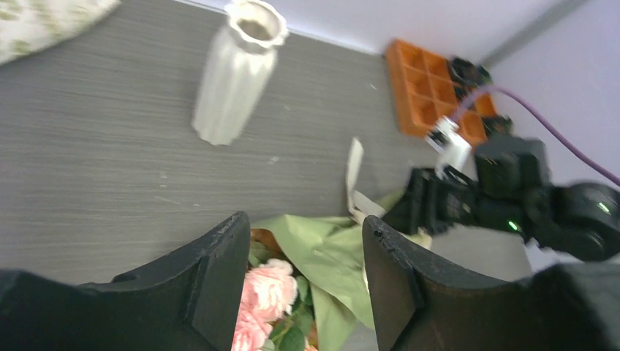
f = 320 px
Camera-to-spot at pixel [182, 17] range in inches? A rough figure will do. 24 inches
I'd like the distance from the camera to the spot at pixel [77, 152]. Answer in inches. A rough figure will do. 17 inches
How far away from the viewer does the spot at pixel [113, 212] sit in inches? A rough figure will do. 17 inches
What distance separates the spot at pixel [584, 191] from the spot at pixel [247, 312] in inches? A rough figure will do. 16 inches
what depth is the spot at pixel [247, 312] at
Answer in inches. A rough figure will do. 15 inches
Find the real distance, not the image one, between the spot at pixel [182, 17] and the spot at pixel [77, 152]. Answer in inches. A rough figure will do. 13 inches
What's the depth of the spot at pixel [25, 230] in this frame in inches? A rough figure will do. 15 inches
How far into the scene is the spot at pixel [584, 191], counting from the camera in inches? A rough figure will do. 13 inches
